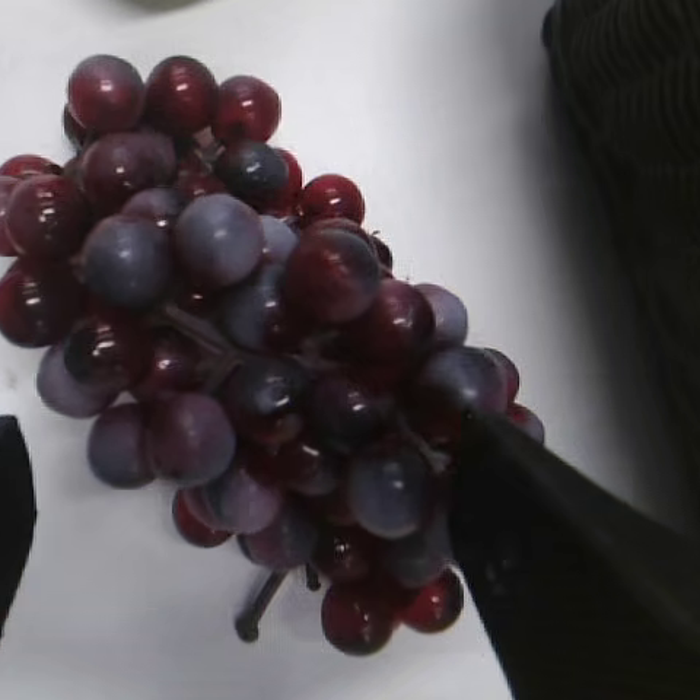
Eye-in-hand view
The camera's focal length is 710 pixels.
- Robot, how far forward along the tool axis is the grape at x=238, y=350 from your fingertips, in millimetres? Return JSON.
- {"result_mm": 32}
